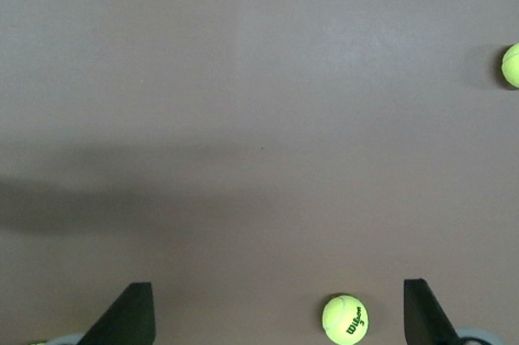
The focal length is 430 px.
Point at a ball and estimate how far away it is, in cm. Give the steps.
Position in the image: (346, 320)
Endpoints: (322, 320), (368, 320)
Size in the image = 368 - 322 = 46 px
Real size ≈ 6.7 cm
Depth = focal length * real size / size in the image = 430 * 6.7 / 46 = 62.6 cm
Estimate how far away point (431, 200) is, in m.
0.644
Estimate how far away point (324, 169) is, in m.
0.633
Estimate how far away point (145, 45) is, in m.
0.601
